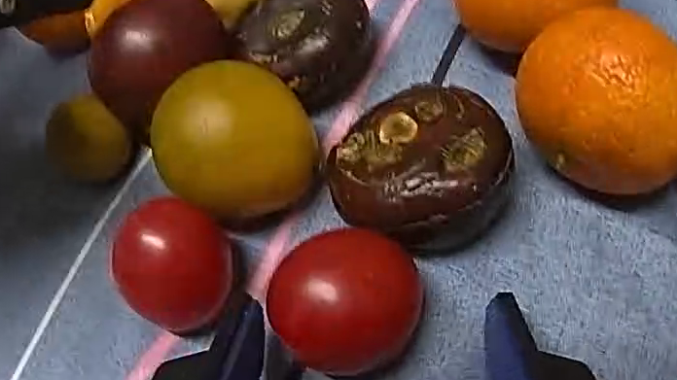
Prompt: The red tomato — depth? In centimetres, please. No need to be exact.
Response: Somewhere near 11 cm.

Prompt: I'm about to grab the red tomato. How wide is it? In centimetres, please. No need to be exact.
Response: roughly 3 cm

